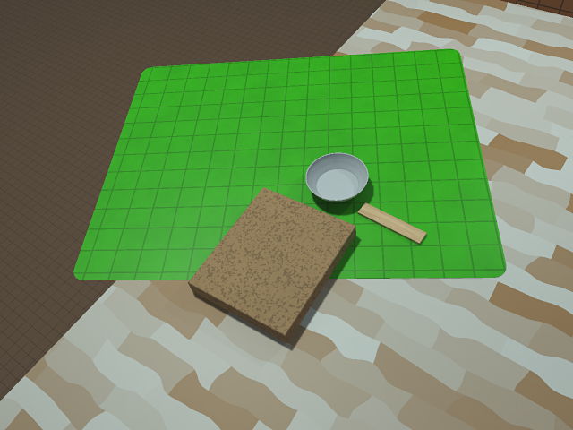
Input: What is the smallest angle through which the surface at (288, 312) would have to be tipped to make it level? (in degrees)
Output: 0
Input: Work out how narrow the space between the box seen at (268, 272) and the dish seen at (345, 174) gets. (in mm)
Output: 18
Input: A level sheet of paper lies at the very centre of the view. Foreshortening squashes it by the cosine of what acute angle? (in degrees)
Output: 37
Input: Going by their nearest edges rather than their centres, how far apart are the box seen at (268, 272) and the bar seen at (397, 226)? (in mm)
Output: 31
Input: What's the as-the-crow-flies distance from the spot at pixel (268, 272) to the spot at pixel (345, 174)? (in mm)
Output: 195
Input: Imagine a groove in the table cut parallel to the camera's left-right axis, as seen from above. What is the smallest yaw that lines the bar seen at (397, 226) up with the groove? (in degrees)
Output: 37
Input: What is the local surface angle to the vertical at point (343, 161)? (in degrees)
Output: 34
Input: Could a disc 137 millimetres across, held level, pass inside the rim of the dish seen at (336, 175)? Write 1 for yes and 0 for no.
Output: 0
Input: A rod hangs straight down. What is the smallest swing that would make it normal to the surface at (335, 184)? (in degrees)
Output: 0
